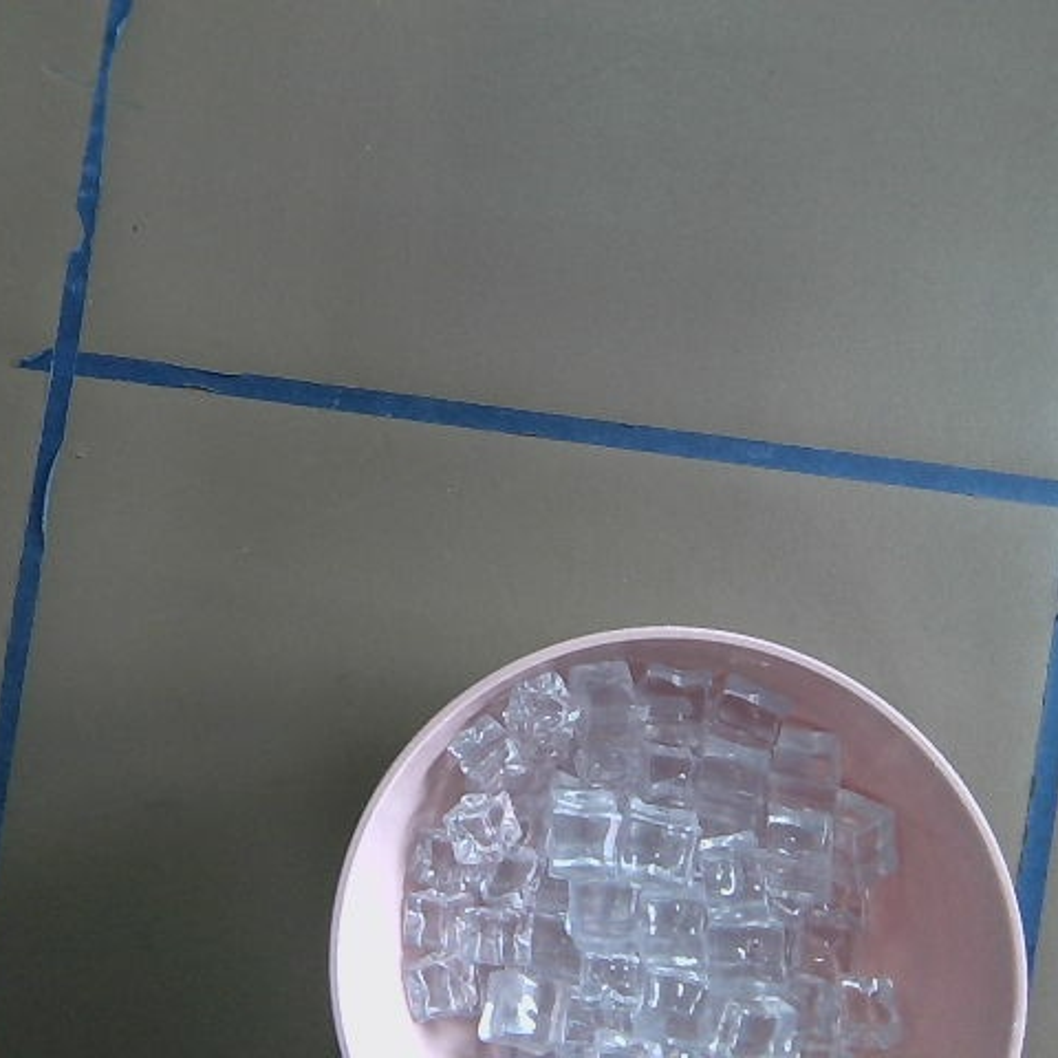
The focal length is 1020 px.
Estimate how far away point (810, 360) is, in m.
0.39
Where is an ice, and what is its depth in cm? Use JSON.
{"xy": [521, 1015], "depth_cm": 34.6}
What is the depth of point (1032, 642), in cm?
38.2
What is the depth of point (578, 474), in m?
0.40
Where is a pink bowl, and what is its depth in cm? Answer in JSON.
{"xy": [946, 935], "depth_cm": 32.1}
